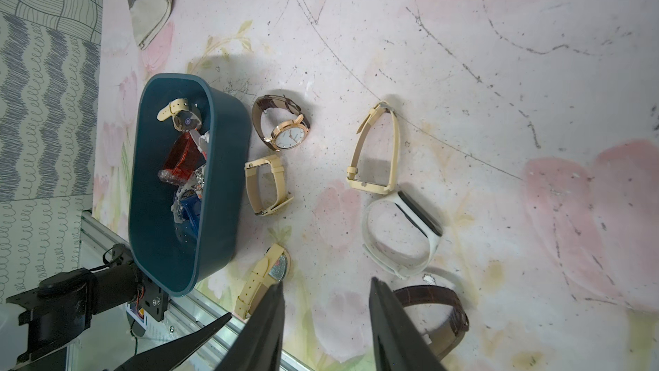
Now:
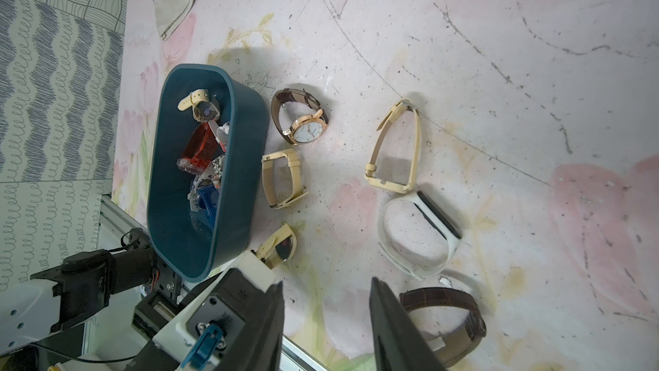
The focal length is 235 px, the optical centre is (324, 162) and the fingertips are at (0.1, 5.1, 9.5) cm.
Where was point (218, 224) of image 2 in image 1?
[202, 235]
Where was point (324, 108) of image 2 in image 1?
[305, 113]
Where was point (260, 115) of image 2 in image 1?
[241, 122]
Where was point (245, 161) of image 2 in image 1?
[227, 169]
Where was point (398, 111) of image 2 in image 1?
[377, 114]
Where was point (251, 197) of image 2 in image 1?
[236, 206]
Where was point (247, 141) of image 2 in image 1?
[229, 149]
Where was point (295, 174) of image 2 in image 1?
[279, 180]
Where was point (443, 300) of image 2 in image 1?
[427, 297]
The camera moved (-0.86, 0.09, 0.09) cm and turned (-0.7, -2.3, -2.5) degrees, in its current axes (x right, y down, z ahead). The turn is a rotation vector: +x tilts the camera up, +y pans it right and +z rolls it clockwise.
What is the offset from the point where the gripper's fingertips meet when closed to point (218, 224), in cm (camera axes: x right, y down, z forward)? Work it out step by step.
Same point in image 1: (202, 235)
Lens distortion: small
Corrected for the turn = (202, 235) rotated by (0.7, 2.3, 2.5) degrees = (211, 225)
Shift in x = 211 - 218 = -7 px, too small to triangulate
Estimated depth: about 26.3 cm
Right of the camera: about -11.8 cm
Down from the camera: about 6.5 cm
Offset = (right, down, depth) - fingertips = (-11.8, 6.5, 26.3) - (0.1, 5.1, 9.5) = (-11.9, 1.4, 16.8) cm
Would closing now pinch that exact spot? no
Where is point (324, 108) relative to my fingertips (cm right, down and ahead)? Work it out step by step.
Same point in image 1: (305, 113)
Lens distortion: small
Corrected for the turn = (305, 113) rotated by (0.7, 2.3, 2.5) degrees = (317, 110)
Shift in x = 317 - 324 = -7 px, too small to triangulate
Estimated depth: about 26.8 cm
Right of the camera: about 0.0 cm
Down from the camera: about -5.7 cm
Offset = (right, down, depth) - fingertips = (0.0, -5.7, 26.8) - (0.1, 5.1, 9.5) = (-0.1, -10.8, 17.3) cm
Would closing now pinch that exact spot? no
